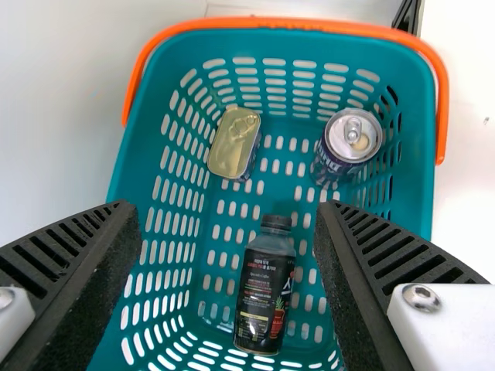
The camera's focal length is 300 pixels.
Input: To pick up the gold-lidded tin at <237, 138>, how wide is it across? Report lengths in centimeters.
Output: That'd be about 6.1 centimeters.
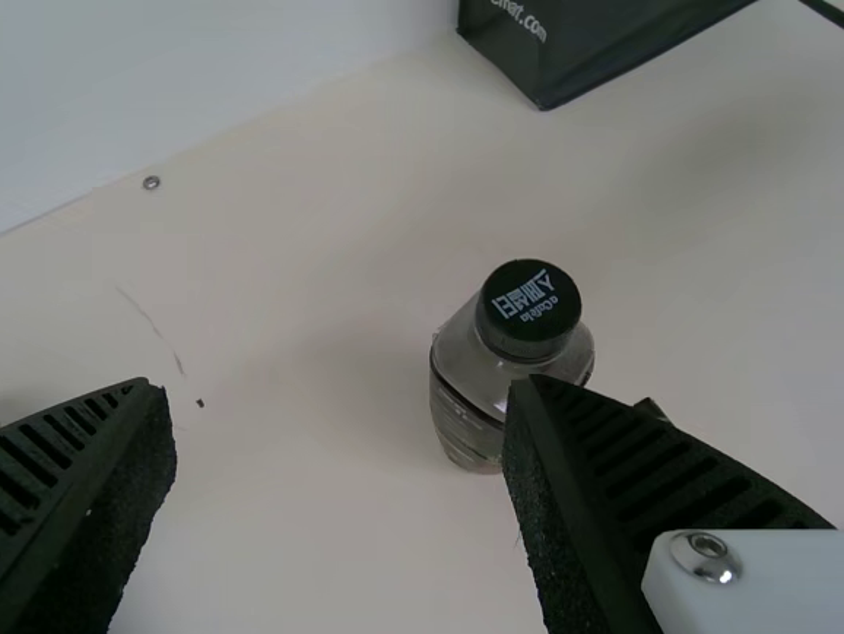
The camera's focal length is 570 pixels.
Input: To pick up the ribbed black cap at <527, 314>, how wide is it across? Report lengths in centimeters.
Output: That'd be about 3.7 centimeters.
